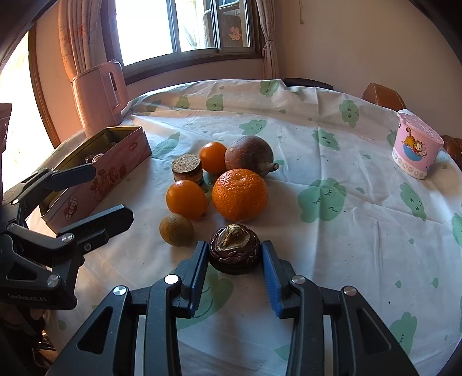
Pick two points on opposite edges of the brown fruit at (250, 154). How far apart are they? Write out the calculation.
True span ≈ 4.7 cm
Edge pixels: (226, 149), (273, 159)
Apparent span = sqrt((273 - 226)^2 + (159 - 149)^2) = 48 px
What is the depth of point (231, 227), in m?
0.12
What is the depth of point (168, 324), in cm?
5.0
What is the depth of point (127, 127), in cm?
24.7
